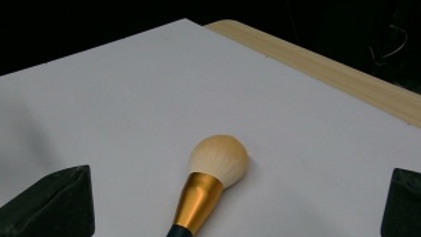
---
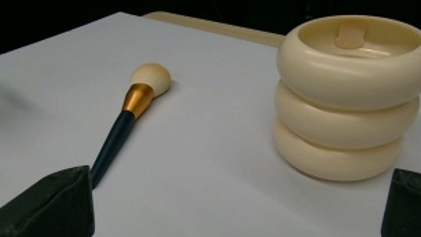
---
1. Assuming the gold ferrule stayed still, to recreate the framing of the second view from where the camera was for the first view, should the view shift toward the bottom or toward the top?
toward the bottom
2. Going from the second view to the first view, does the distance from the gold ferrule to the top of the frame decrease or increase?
increase
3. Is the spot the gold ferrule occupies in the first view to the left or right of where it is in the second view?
right
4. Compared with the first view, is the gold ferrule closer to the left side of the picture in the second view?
yes
